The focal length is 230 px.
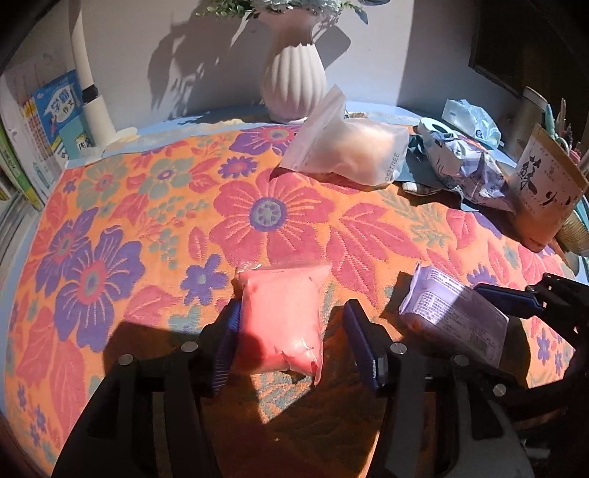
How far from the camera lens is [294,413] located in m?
0.089

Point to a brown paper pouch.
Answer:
(544, 191)

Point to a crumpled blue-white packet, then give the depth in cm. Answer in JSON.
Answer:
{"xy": [468, 169], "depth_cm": 14.8}

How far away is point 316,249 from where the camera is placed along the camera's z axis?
0.150 metres

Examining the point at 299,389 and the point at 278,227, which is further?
the point at 278,227

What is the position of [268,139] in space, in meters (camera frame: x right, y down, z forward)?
(-0.028, -0.124, 0.245)

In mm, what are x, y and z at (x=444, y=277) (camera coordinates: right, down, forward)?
(92, 19, 114)

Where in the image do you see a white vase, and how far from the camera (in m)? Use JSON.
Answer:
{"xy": [294, 81], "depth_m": 0.225}

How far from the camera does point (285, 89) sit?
23.3 cm

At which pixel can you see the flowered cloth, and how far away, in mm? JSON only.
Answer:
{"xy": [154, 205], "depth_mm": 180}

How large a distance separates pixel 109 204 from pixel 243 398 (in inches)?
9.14

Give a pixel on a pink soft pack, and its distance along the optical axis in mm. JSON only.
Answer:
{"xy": [281, 316], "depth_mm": 97}

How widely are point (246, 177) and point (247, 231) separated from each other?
0.218ft

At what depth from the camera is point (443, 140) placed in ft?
0.505

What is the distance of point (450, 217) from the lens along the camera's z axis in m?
0.170

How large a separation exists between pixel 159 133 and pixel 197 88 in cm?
12.1

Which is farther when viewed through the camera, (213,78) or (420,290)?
(213,78)

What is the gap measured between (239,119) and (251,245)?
25.3cm

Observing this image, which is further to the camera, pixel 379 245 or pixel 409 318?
pixel 379 245

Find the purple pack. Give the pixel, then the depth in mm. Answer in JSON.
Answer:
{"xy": [452, 316], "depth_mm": 97}

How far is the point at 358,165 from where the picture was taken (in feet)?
0.573

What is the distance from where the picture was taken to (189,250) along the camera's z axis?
150 mm

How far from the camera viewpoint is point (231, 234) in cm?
15.8
